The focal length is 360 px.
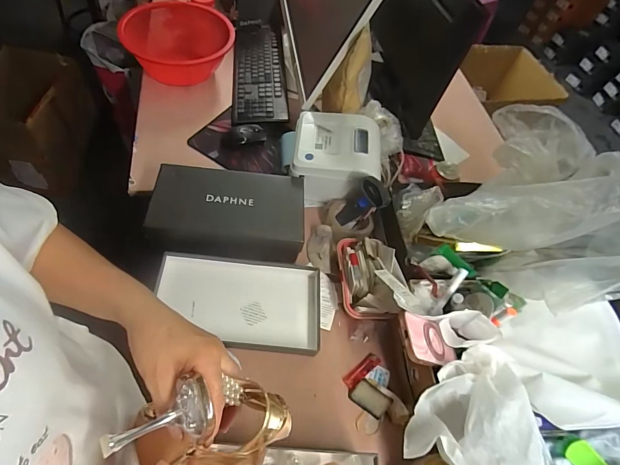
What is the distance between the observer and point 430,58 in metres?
0.829

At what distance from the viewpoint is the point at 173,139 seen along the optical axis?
85.8 cm

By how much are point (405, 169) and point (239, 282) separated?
0.510 meters

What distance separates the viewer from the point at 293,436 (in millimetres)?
563

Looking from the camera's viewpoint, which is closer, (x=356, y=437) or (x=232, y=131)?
(x=356, y=437)

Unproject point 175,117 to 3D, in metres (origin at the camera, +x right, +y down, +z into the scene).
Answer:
(-0.349, -0.298, 0.899)

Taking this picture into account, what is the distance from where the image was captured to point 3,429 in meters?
0.201

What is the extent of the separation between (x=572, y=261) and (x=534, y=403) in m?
0.221

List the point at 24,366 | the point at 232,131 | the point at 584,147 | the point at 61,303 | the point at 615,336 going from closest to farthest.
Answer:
the point at 24,366
the point at 61,303
the point at 615,336
the point at 584,147
the point at 232,131

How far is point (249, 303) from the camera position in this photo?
2.212 ft

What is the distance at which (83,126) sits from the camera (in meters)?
1.332

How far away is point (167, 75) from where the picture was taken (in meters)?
0.894

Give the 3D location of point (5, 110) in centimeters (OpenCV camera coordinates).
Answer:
(-114.1, -45.6, 123.0)

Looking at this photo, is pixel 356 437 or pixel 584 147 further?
pixel 584 147

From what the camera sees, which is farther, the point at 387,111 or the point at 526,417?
the point at 387,111

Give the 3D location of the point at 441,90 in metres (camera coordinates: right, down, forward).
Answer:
(0.294, -0.321, 0.853)

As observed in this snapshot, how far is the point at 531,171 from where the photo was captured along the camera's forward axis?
2.335ft

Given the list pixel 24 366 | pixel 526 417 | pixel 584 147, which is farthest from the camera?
pixel 584 147

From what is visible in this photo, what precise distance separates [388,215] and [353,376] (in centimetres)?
34.8

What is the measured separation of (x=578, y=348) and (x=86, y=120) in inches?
63.13

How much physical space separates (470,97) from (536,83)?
793 mm

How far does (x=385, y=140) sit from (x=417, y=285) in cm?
40.9

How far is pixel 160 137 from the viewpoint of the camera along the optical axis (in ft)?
2.786
